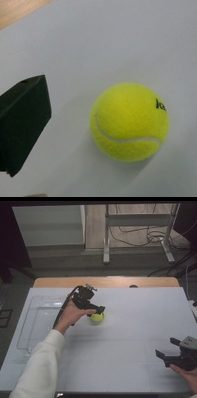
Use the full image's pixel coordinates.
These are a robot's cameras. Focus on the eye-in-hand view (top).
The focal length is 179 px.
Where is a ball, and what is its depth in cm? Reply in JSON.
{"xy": [129, 121], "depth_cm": 12.3}
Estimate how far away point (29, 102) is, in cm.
7.5
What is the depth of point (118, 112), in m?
0.125
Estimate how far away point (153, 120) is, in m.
0.127
